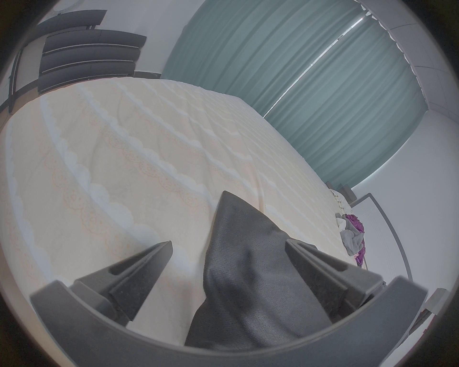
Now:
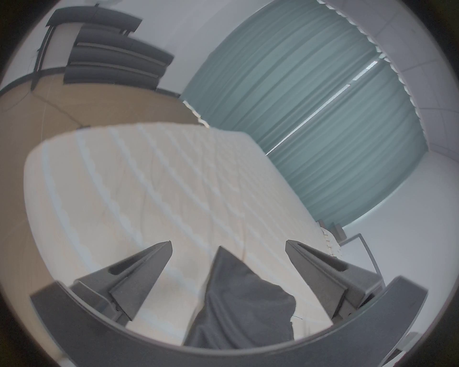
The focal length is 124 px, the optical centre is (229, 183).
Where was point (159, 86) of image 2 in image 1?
[136, 70]
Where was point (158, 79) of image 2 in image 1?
[134, 63]
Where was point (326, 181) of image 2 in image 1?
[330, 139]
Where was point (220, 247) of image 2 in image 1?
[225, 193]
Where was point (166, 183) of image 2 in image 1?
[137, 118]
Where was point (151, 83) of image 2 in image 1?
[127, 68]
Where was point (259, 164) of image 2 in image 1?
[258, 122]
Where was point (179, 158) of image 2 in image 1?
[157, 100]
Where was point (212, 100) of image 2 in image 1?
[196, 72]
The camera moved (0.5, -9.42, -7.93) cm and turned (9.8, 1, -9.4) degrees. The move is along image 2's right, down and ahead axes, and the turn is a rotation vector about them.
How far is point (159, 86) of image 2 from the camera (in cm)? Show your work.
Same point in image 1: (136, 70)
Lens distortion: too large to triangulate
Depth ≈ 128.3 cm
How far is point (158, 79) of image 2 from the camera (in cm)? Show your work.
Same point in image 1: (134, 63)
Lens distortion: too large to triangulate
Depth ≈ 117.5 cm
